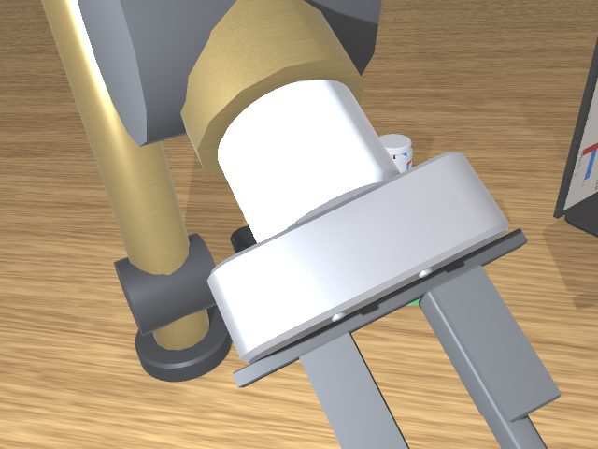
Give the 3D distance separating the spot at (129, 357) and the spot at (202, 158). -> 59.6 cm
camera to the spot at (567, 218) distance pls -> 92.2 cm
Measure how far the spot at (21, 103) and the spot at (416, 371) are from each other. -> 166.7 cm
